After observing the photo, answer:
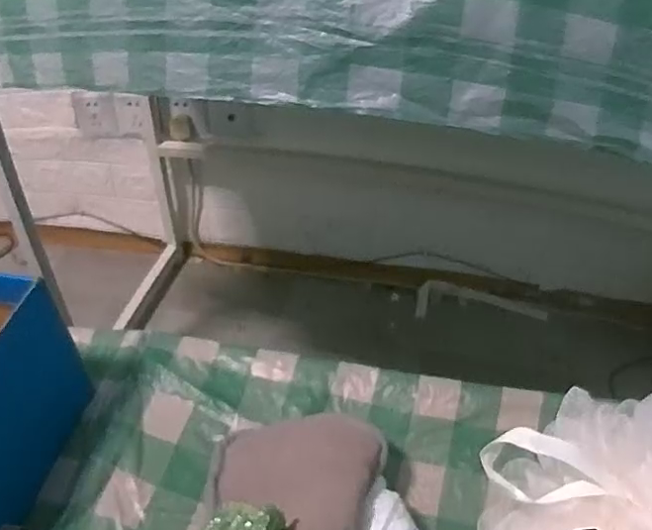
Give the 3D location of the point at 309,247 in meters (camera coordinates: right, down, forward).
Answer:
(-0.029, -0.031, 1.071)

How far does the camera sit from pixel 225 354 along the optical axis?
437mm

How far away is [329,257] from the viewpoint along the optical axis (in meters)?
1.074

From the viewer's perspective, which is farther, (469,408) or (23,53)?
(23,53)

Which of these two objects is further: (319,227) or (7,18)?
(319,227)

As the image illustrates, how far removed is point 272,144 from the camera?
94.6cm

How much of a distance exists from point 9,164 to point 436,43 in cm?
49.2

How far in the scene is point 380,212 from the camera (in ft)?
3.243

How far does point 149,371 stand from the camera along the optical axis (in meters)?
0.421

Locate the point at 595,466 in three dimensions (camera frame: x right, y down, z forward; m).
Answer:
(0.131, 0.092, 0.262)

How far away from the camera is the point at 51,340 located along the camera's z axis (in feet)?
1.186

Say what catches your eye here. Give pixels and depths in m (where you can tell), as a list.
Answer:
- white mesh bath pouf (633, 495)
- grey sock (296, 514): 0.296 m

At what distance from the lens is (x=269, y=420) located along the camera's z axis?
0.405 m

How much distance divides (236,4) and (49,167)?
828 millimetres

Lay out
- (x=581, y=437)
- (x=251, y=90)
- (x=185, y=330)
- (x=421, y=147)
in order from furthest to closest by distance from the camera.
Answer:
(x=185, y=330)
(x=421, y=147)
(x=251, y=90)
(x=581, y=437)

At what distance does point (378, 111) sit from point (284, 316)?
0.636 m

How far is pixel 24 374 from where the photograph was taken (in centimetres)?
33.4

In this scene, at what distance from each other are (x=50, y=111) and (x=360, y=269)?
626 mm
